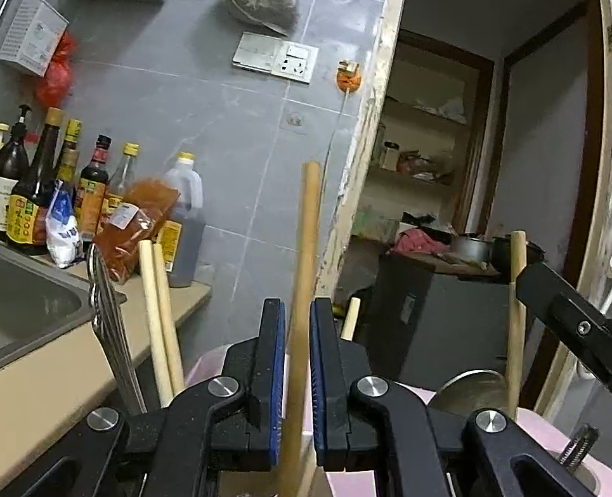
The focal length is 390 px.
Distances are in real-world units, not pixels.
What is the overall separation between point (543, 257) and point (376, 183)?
1080mm

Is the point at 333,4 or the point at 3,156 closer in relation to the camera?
the point at 3,156

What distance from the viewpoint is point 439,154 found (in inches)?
83.94

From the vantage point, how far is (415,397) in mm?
80

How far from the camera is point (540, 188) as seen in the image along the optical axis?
4.627 feet

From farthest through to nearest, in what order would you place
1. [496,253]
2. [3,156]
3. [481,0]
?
[481,0] > [496,253] > [3,156]

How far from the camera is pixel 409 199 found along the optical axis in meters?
2.142

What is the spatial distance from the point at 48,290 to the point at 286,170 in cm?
50.9

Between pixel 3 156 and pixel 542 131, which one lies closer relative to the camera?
pixel 3 156

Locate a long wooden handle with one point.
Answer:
(306, 239)

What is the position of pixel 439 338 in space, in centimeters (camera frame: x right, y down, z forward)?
(43.7, 29.9, 120.4)

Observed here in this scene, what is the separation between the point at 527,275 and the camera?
143 mm

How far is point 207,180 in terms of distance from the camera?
30.55 inches

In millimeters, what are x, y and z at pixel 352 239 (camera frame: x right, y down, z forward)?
(258, -49, 2137)

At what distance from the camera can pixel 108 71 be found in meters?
0.743

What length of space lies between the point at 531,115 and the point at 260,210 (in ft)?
4.922

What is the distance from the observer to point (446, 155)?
2.135m

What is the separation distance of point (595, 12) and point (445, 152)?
1.323 metres
